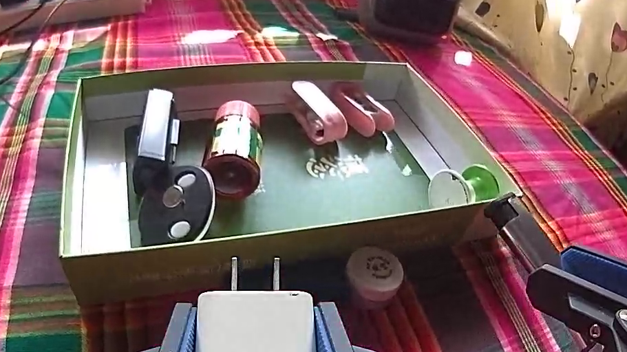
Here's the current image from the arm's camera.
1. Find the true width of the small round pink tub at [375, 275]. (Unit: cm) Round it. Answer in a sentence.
The real-world width of the small round pink tub at [375, 275] is close to 3 centimetres.
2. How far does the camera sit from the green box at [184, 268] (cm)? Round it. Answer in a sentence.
The camera is separated from the green box at [184, 268] by 17 centimetres.
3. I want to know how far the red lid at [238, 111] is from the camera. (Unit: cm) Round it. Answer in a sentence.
From the viewpoint of this photo, the red lid at [238, 111] is 24 centimetres away.
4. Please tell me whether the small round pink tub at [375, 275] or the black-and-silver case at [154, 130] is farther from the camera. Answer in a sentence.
Between the small round pink tub at [375, 275] and the black-and-silver case at [154, 130], the one lying at greater depth is the black-and-silver case.
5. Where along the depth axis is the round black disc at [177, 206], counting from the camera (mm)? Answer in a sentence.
The round black disc at [177, 206] lies at roughly 199 millimetres from the camera.
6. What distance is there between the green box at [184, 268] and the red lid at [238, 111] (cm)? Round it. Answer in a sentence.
Taking depth into account, the green box at [184, 268] and the red lid at [238, 111] are 10 centimetres apart.
